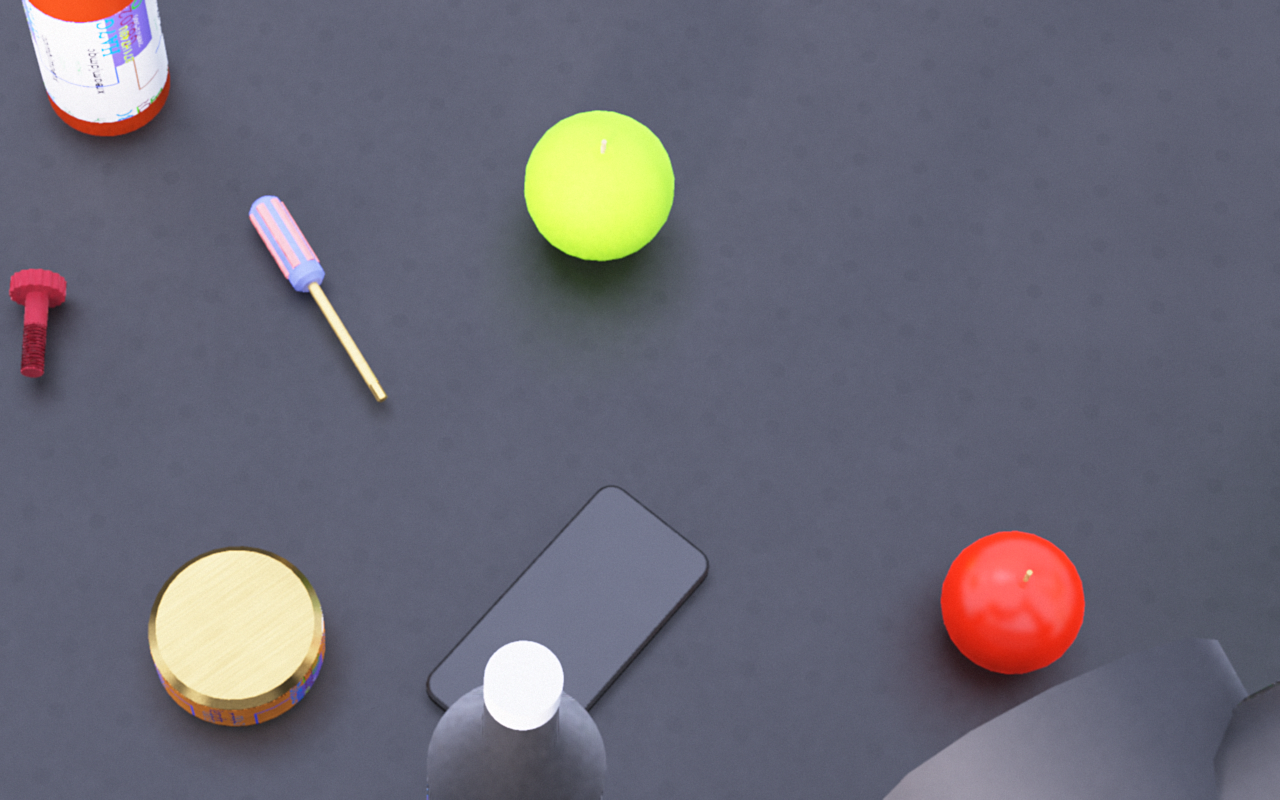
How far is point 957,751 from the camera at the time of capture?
0.67m

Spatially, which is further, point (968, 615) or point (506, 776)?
point (968, 615)

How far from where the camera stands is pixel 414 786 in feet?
4.24

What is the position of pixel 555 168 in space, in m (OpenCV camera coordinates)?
(-0.044, -0.121, 1.366)

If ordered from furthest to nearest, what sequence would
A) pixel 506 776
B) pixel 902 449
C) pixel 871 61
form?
1. pixel 871 61
2. pixel 902 449
3. pixel 506 776

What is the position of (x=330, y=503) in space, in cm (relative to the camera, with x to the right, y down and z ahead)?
(-16.0, 5.3, 135.1)

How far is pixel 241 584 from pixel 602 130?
0.30 meters

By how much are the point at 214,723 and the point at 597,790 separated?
0.893ft

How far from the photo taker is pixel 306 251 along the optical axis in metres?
1.39

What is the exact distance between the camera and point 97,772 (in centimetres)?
128.5

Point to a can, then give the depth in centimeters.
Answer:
(237, 636), 128.2 centimeters

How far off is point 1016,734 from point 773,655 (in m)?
0.68

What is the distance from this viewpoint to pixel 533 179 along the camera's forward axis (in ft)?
4.52

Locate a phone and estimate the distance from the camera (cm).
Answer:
(584, 600), 133.0 cm

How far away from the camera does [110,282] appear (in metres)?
1.40

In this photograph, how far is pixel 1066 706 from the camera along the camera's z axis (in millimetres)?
658

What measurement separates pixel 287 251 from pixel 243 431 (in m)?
0.10

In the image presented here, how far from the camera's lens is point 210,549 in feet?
4.39

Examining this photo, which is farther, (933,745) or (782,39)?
(782,39)
